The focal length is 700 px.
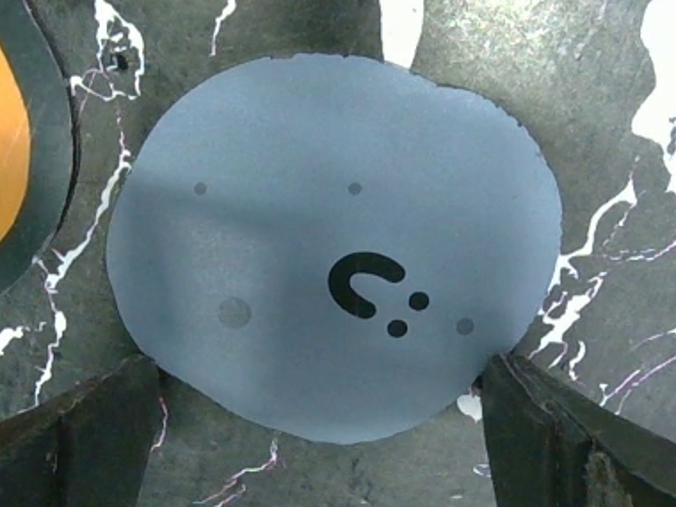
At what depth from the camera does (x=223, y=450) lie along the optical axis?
0.160 metres

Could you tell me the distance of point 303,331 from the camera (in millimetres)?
146

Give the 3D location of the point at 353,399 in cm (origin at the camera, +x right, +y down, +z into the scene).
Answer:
(0.3, 3.2, 15.2)

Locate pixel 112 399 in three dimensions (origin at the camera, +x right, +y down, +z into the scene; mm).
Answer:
(-38, 25, 119)

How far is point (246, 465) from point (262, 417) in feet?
0.049

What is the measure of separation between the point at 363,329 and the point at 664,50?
0.078 meters

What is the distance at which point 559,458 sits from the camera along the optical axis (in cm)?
9.6

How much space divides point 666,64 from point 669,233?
0.033 m

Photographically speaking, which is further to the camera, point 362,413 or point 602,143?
point 362,413

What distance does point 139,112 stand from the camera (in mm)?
132

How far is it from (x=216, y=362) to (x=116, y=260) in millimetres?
30

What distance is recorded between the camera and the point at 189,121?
0.132 m

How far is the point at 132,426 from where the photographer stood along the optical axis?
129 mm

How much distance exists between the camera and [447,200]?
0.445ft

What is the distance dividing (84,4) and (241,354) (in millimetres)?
73

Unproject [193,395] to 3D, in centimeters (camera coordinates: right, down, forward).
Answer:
(-3.2, 3.2, 15.4)

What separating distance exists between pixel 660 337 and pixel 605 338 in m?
0.012

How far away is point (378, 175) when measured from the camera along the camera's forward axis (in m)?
0.134

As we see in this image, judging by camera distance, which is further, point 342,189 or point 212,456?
point 212,456

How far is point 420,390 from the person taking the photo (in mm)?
151
